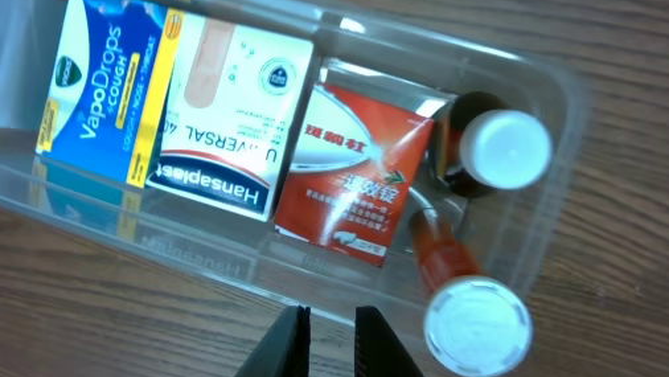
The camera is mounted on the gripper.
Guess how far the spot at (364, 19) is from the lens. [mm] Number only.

271

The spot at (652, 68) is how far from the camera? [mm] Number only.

252

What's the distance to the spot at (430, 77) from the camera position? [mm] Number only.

270

